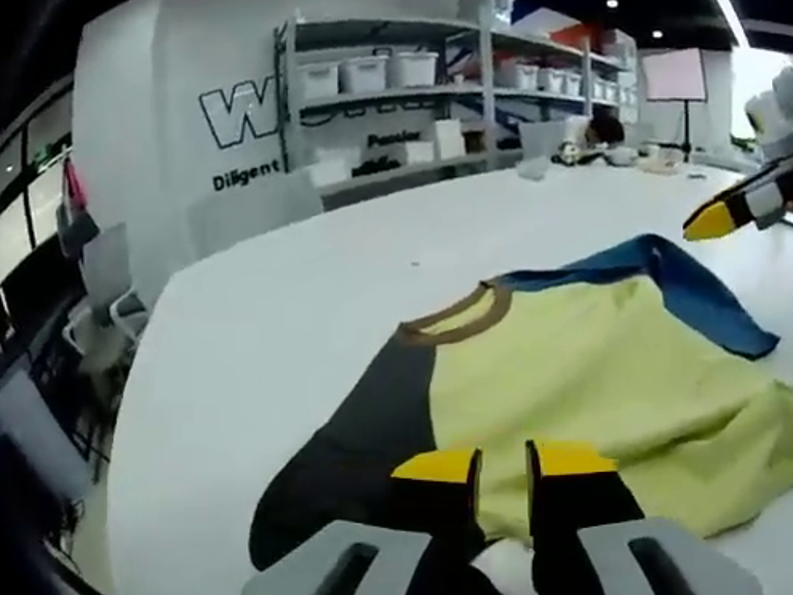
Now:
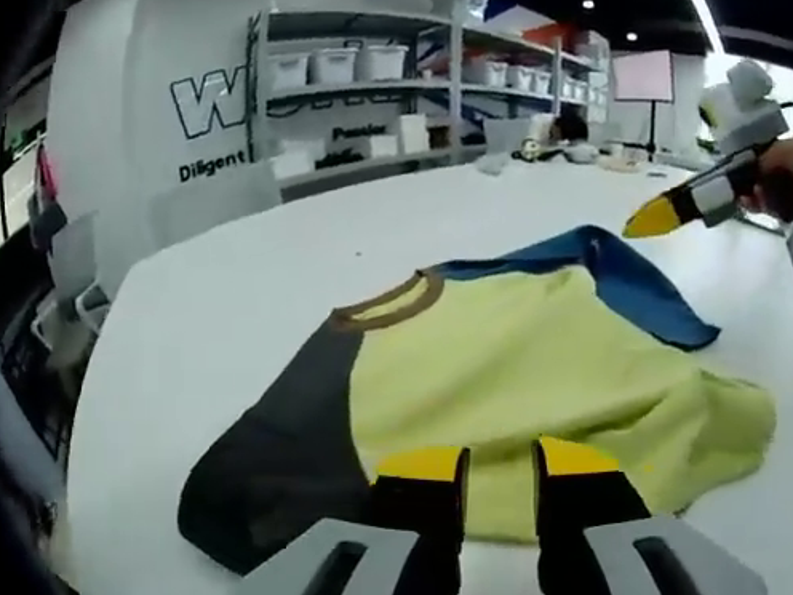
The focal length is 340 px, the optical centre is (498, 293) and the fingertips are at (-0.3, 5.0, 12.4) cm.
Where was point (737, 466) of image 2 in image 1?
out of view
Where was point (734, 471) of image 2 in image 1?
out of view
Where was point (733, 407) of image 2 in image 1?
out of view
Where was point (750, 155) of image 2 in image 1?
out of view
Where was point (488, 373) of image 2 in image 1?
[568, 387]
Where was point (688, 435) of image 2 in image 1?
[765, 445]
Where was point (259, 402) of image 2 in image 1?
[330, 421]
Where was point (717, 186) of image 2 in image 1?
[767, 191]
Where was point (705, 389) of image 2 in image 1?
[780, 399]
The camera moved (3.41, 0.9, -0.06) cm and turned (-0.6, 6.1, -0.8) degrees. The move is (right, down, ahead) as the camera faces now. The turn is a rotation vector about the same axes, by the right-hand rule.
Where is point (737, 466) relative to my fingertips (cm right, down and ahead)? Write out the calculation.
In image 1: out of view, so can't triangulate
Estimated depth ≈ 16.0 cm
Right of the camera ≈ 15.7 cm
Down from the camera ≈ 11.3 cm
From the fingertips = (right, down, depth) − fingertips = (15.7, 11.3, 16.0) − (-0.3, 5.0, 12.4) = (16.0, 6.3, 3.6) cm
If I closed now, would that point be between the fingertips? no
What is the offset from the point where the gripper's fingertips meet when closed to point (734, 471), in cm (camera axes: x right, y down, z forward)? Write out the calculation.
In image 1: out of view, so can't triangulate
Estimated depth ≈ 15.7 cm
Right of the camera ≈ 15.2 cm
Down from the camera ≈ 11.5 cm
From the fingertips = (right, down, depth) − fingertips = (15.2, 11.5, 15.7) − (-0.3, 5.0, 12.4) = (15.5, 6.5, 3.3) cm
If I closed now, would that point be between the fingertips? no
